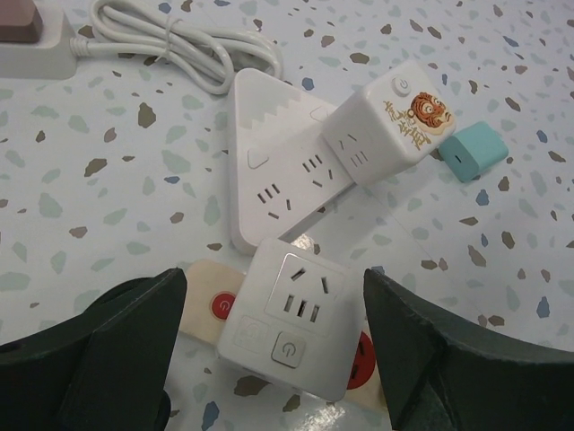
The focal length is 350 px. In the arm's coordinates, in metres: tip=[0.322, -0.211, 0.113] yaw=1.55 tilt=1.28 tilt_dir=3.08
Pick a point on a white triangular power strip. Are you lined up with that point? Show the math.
White triangular power strip: pixel (285, 172)
Where the gripper would land if it went straight down: (270, 283)
Offset right in the image ≈ 0.013 m
Offset up in the image ≈ 0.092 m
Image right, in the arm's axes = (cos(yaw), sin(yaw)) = (cos(1.55), sin(1.55)) = (0.021, 1.000)
Image up, in the arm's axes = (-sin(yaw), cos(yaw)) = (-1.000, 0.021)
Move = offset right * image right + offset up * image up = 0.013 * (0.021, 1.000) + 0.092 * (-1.000, 0.021) = (-0.092, 0.015) m
Goal = tip + move = (0.322, -0.211) + (-0.092, 0.015) = (0.230, -0.196) m
Distance to move = sqrt((-0.092)^2 + 0.015^2) = 0.093 m
Lined up (within 0.02 m)? 0.093 >= 0.02, so no
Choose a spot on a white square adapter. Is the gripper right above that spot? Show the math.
White square adapter: pixel (296, 322)
Where the gripper would land if it went straight down: (270, 283)
Offset right in the image ≈ 0.011 m
Offset up in the image ≈ -0.017 m
Image right, in the arm's axes = (cos(yaw), sin(yaw)) = (cos(1.55), sin(1.55)) = (0.021, 1.000)
Image up, in the arm's axes = (-sin(yaw), cos(yaw)) = (-1.000, 0.021)
Move = offset right * image right + offset up * image up = 0.011 * (0.021, 1.000) + (-0.017) * (-1.000, 0.021) = (0.017, 0.011) m
Goal = tip + move = (0.322, -0.211) + (0.017, 0.011) = (0.339, -0.200) m
Distance to move = sqrt(0.017^2 + 0.011^2) = 0.02025 m
Lined up (within 0.02 m)? 0.02025 >= 0.02, so no
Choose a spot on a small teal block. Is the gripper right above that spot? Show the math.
Small teal block: pixel (477, 147)
Where the gripper would land if it went straight down: (270, 283)
Offset right in the image ≈ 0.184 m
Offset up in the image ≈ 0.143 m
Image right, in the arm's axes = (cos(yaw), sin(yaw)) = (cos(1.55), sin(1.55)) = (0.021, 1.000)
Image up, in the arm's axes = (-sin(yaw), cos(yaw)) = (-1.000, 0.021)
Move = offset right * image right + offset up * image up = 0.184 * (0.021, 1.000) + 0.143 * (-1.000, 0.021) = (-0.139, 0.187) m
Goal = tip + move = (0.322, -0.211) + (-0.139, 0.187) = (0.183, -0.024) m
Distance to move = sqrt((-0.139)^2 + 0.187^2) = 0.233 m
Lined up (within 0.02 m)? 0.233 >= 0.02, so no
